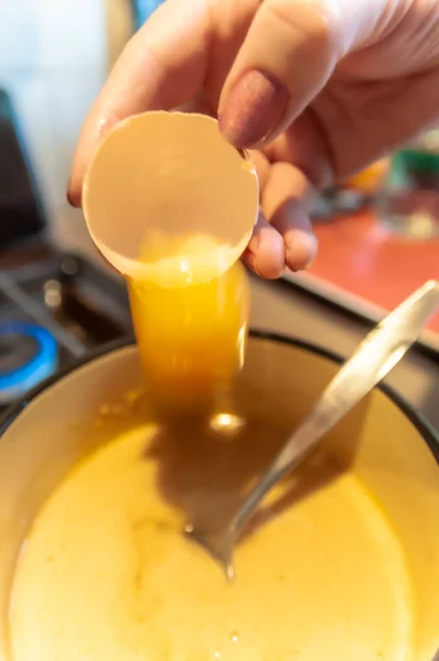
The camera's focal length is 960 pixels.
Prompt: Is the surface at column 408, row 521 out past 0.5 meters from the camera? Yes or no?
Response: No.

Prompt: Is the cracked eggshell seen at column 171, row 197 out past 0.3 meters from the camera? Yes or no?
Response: No.

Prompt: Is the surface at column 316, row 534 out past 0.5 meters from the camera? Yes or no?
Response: No.

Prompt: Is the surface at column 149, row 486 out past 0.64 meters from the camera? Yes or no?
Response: No.

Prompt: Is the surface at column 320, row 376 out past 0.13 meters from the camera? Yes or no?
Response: Yes.

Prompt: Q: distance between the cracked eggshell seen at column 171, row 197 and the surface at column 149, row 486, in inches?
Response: 3.4

